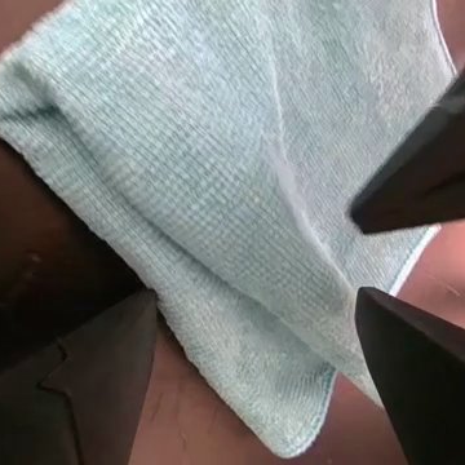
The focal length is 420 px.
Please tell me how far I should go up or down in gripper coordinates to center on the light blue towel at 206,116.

48 millimetres up

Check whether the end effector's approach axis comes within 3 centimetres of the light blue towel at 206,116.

No

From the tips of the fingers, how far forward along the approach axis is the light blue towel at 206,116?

~8 millimetres

